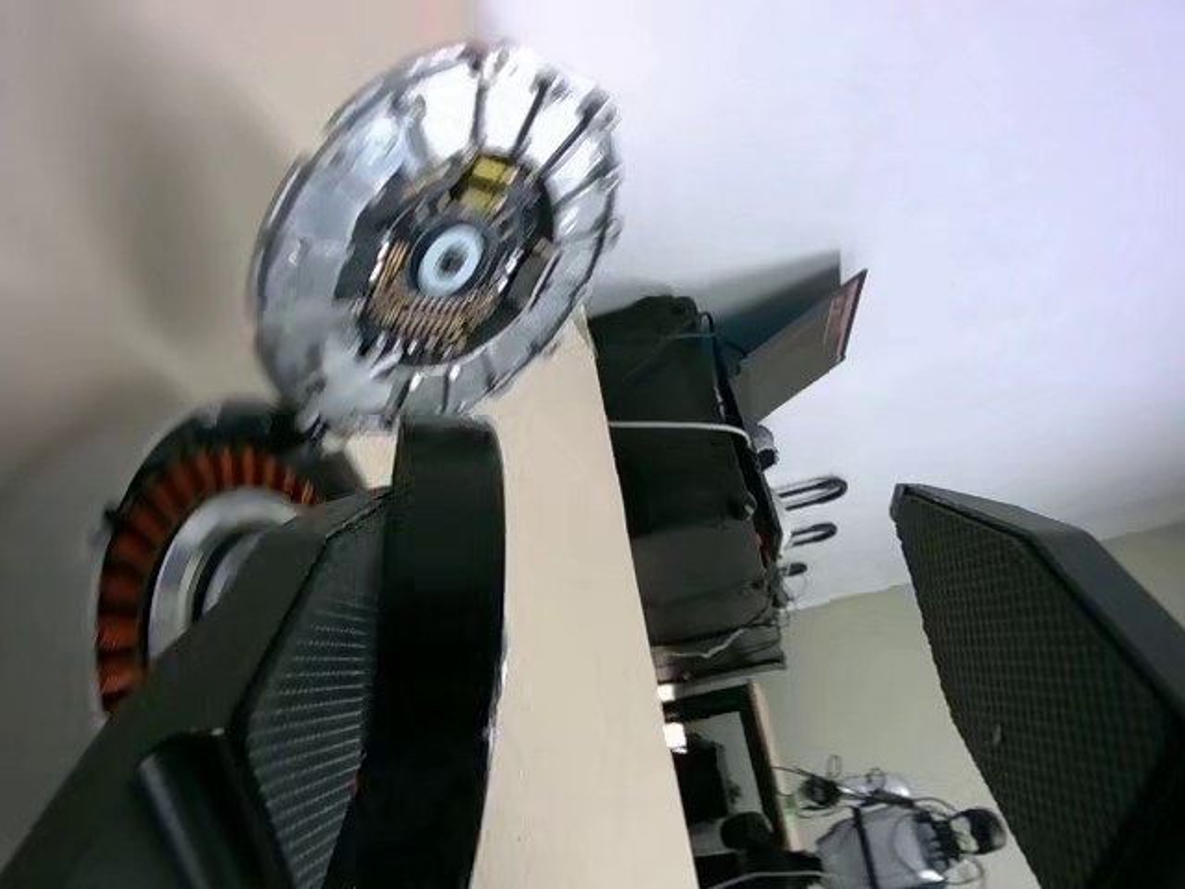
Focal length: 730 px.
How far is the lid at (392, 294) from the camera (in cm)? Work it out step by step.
Physical size ~ 8.8 cm
Edges: (302, 420), (555, 70)
Size in pixels = sqrt((555 - 302)**2 + (420 - 70)**2) = 432 px
Distance = focal length * physical size / size in pixels = 730 * 8.8 / 432 = 14.9 cm
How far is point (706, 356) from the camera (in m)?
0.957
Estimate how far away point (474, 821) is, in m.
0.081
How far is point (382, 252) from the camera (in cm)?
14.7
